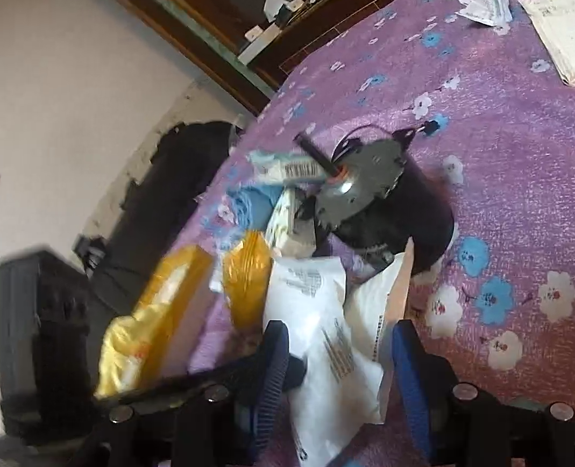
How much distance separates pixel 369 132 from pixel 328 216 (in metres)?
0.146

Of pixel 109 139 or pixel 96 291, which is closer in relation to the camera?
pixel 96 291

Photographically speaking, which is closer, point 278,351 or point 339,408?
point 278,351

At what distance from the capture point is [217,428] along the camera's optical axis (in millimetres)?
69

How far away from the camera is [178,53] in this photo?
1767mm

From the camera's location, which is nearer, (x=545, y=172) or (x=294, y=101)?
(x=545, y=172)

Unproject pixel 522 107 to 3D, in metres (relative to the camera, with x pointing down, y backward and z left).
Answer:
(-0.082, -0.157, -0.143)

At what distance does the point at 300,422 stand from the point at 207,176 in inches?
56.77

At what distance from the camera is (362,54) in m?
0.465

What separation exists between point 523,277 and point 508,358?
0.122ft

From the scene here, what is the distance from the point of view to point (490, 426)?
0.055m

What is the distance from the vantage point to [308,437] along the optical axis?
0.137 metres

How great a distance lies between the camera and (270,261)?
0.223 metres

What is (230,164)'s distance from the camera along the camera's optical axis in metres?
0.611

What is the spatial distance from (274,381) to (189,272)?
0.255m

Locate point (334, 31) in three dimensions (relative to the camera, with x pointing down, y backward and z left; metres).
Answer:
(-0.801, -1.126, -0.157)

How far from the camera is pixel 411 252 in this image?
150 millimetres

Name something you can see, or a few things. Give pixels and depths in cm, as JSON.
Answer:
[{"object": "white packet", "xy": [336, 364], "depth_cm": 14.4}]
